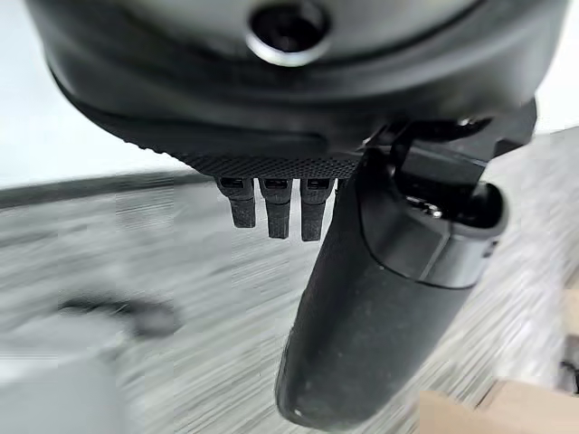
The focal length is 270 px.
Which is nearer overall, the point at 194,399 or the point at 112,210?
the point at 112,210

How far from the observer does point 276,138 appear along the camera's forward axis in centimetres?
6.0

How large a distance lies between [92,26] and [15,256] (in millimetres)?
543

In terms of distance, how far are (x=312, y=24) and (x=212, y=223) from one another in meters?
0.550

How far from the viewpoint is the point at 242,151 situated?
68 millimetres

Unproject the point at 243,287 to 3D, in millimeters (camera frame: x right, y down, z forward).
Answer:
(-128, 129, 595)

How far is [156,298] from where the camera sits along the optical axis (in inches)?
19.97

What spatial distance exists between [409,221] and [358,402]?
4.8 centimetres

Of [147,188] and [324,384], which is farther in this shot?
[147,188]

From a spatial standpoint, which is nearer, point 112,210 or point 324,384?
point 324,384

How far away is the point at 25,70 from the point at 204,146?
22.6cm

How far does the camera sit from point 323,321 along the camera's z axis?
0.061 meters

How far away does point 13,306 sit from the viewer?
1.309ft

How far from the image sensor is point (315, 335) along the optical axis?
6.3 cm

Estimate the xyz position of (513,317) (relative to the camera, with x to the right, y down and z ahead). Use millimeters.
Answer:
(825, 353, 1071)

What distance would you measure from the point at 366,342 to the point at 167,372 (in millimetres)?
589

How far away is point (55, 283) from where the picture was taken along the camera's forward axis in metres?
0.430

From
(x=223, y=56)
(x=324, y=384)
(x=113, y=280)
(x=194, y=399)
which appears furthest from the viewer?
(x=194, y=399)

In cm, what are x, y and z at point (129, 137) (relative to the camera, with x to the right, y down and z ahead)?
(-3.8, -2.0, 6.1)

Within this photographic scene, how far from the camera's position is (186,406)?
53.8 cm

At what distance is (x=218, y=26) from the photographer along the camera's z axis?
4.1 centimetres

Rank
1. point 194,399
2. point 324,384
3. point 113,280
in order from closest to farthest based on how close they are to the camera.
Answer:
point 324,384 < point 113,280 < point 194,399

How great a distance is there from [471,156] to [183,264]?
0.552 metres
